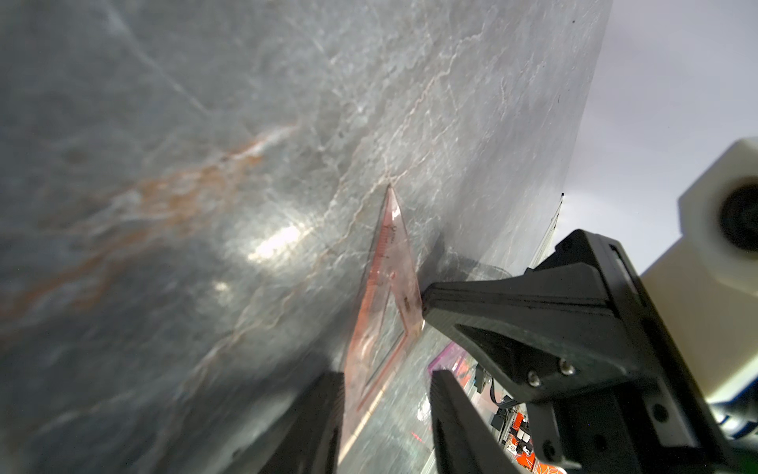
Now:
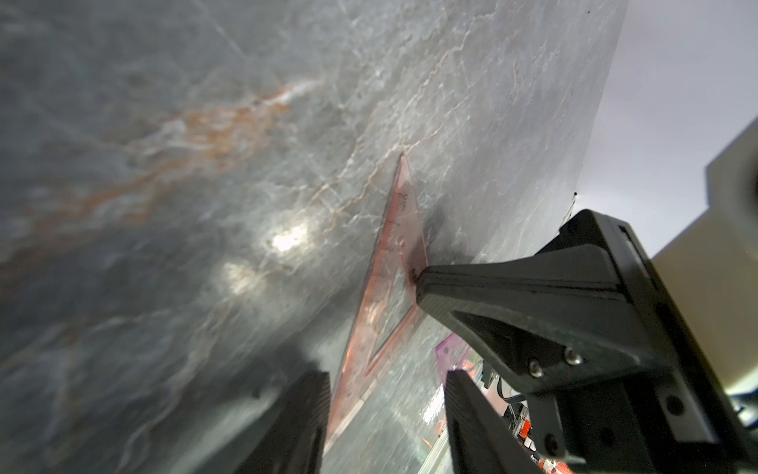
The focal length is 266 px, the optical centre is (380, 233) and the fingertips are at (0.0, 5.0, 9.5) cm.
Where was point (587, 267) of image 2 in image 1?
[579, 284]
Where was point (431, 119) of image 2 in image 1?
[418, 147]
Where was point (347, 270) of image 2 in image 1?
[333, 311]
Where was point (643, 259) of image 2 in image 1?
[632, 276]
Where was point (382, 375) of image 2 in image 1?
[374, 406]
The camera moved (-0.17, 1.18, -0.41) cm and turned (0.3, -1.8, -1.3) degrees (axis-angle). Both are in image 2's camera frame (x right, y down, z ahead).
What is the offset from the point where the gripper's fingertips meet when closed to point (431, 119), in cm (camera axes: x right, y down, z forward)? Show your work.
In image 1: (418, 147)
Lens distortion: small
Without the rotation = (418, 147) rotated by (-0.3, 1.8, 1.3) degrees = (428, 149)
Disparity in y = 149 - 119 = 30 px
Pixels from centre = 149 - 233 = -84 px
Depth = (focal length * move down - pixels from centre * move ahead) / disparity = (266 * 1.18 - (-84) * (-0.41)) / 30 = (313.88 - 34.44) / 30 = 279.44 / 30 = 9.3 cm
Right of the camera ≈ 1.8 cm
Down from the camera ≈ -3.7 cm
Offset = (right, down, depth) - fingertips = (1.8, -3.7, 9.3) - (0.0, 5.0, 9.5) = (1.8, -8.7, -0.2) cm
If I closed now, would that point be between the fingertips? no
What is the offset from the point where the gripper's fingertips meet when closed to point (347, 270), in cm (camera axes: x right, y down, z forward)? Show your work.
In image 1: (333, 311)
Lens distortion: small
Without the rotation = (333, 311) rotated by (-0.3, 1.8, 1.3) degrees = (340, 311)
Disparity in y = 311 - 270 = 41 px
Pixels from centre = 311 - 233 = 78 px
Depth = (focal length * move down - pixels from centre * move ahead) / disparity = (266 * 1.18 - 78 * (-0.41)) / 41 = (313.88 - (-31.98)) / 41 = 345.86 / 41 = 8.4 cm
Right of the camera = (x - centre x) * depth / focal length = (347 - 380) * 8.4 / 266 = -1.0 cm
Down from the camera = (y - centre y) * depth / focal length = (270 - 233) * 8.4 / 266 = 1.2 cm
Offset = (right, down, depth) - fingertips = (-1.0, 1.2, 8.4) - (0.0, 5.0, 9.5) = (-1.0, -3.8, -1.1) cm
If I closed now, would that point be between the fingertips? no
